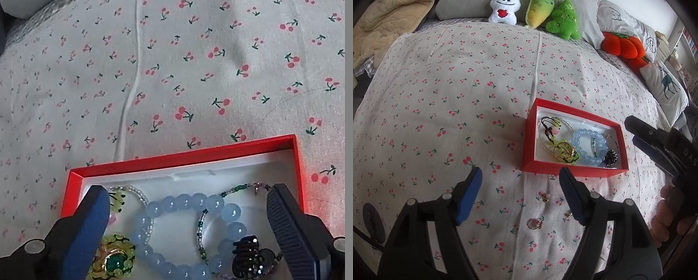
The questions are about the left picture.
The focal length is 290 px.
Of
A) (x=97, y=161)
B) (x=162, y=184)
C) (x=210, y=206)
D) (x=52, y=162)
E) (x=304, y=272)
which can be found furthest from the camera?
(x=52, y=162)

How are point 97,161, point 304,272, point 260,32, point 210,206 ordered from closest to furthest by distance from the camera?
point 304,272
point 210,206
point 260,32
point 97,161

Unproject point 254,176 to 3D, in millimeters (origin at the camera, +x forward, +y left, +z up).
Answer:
(168, -49, -23)

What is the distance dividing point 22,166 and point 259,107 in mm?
325

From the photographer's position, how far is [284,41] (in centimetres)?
23.9

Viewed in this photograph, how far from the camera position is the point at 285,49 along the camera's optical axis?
23.7cm

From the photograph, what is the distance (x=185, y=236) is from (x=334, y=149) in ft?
0.389

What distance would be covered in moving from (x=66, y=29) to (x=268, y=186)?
0.390m

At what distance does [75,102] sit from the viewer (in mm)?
366

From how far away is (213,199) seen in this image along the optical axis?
6.72 inches

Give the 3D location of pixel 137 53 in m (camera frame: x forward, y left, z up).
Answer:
(0.335, 0.044, 0.104)

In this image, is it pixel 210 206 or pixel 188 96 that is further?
pixel 188 96

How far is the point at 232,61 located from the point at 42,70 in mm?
320

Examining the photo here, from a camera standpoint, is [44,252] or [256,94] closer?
[44,252]

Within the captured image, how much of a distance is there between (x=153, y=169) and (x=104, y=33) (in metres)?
0.248

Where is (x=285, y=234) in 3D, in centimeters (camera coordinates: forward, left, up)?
(9.0, -3.8, -3.3)

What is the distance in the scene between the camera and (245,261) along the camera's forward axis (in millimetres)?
141

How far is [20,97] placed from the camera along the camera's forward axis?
45.6 centimetres

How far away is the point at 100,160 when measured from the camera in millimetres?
287

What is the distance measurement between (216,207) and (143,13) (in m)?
0.270

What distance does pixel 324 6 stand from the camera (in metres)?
0.230

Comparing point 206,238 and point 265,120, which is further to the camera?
point 265,120

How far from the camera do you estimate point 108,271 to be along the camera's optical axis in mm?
171
